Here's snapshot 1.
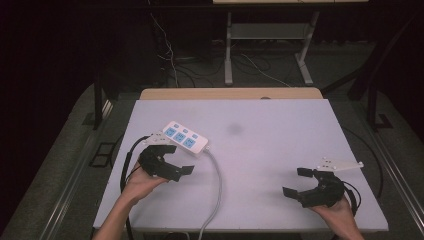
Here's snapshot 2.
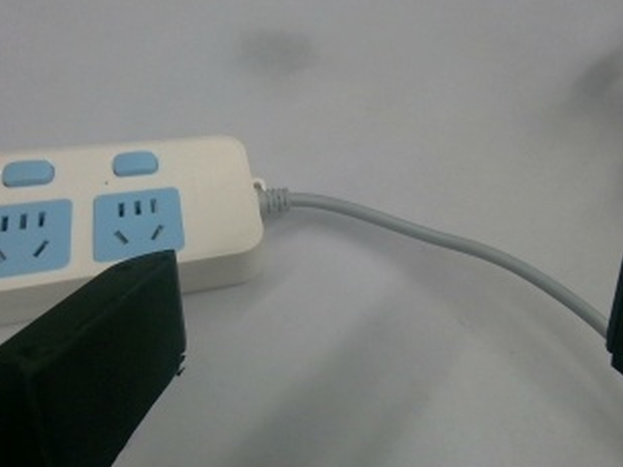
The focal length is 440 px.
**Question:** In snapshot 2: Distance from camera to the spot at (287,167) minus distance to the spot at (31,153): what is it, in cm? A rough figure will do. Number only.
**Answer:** 5

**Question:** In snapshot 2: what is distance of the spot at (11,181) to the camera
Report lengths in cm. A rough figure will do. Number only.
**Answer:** 20

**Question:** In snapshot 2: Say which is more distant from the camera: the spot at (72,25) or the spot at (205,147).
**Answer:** spot at (72,25)

